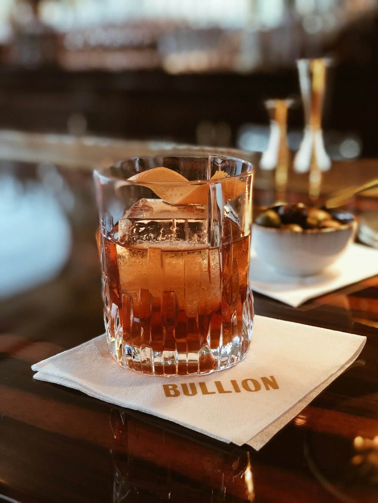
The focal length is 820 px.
Q1. What's the actual width across the cocktail glass at (176, 262) (centimetres)? Reply in plain English.
A1. The width across the cocktail glass at (176, 262) works out to 7.7 centimetres.

Q2. How long is the white cocktail napkin at (246, 383) in reality (centimetres)? Reply in plain English.
A2. Judging from the image, the white cocktail napkin at (246, 383) is about 16.5 centimetres long.

Q3. Find the depth of the orange peel garnish at (185, 189). Use centimetres. Reply in plain English.
A3. The image puts the orange peel garnish at (185, 189) at a depth of 40.8 centimetres.

Q4. Depth estimate for the white cocktail napkin at (246, 383), please. Use centimetres. Reply in plain English.
A4. From where the picture was taken, the white cocktail napkin at (246, 383) is about 41.9 centimetres away.

Q5. Figure out the length of the cocktail glass at (176, 262). Use centimetres. Reply in plain English.
A5. Lengthwise, the cocktail glass at (176, 262) comes in at around 11.6 centimetres.

Q6. distance from the cocktail glass at (176, 262) to the white cocktail napkin at (246, 383) (centimetres)? Reply in plain English.
A6. The distance separating the cocktail glass at (176, 262) and the white cocktail napkin at (246, 383) is roughly 7.2 centimetres.

